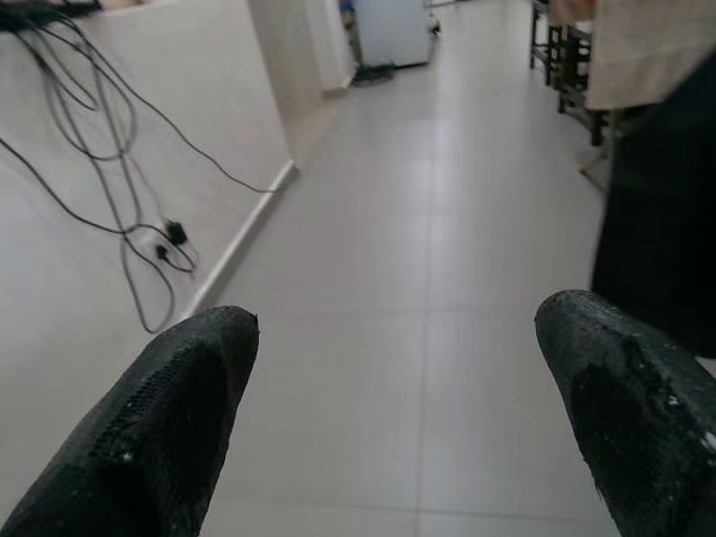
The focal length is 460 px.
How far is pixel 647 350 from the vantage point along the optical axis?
0.229ft

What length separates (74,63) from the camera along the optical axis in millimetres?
903

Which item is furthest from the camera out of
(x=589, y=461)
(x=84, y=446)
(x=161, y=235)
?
(x=161, y=235)

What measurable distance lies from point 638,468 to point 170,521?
0.226 feet

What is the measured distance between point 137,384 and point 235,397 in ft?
0.084

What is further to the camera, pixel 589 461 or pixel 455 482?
pixel 455 482

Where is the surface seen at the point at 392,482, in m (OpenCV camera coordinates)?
(0.063, 0.394, 0.848)

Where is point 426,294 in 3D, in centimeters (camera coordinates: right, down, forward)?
(18.1, 7.1, 123.3)

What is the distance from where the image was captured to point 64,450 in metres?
0.060

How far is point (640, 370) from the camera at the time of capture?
0.068 meters

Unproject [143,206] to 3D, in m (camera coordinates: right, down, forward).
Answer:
(-0.507, -0.146, 1.085)

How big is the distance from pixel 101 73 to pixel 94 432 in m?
1.124

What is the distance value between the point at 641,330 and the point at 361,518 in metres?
0.853

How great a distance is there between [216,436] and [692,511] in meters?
0.071

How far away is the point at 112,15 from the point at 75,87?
224mm

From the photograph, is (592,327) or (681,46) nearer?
(592,327)

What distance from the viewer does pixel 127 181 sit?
1.037 meters

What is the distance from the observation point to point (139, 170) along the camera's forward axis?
107.1cm

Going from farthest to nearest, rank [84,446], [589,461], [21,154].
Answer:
[21,154] > [589,461] > [84,446]

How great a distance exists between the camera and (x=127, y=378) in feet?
0.227

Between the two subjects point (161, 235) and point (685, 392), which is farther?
point (161, 235)

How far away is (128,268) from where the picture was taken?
3.391 ft

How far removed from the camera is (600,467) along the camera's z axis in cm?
7.7
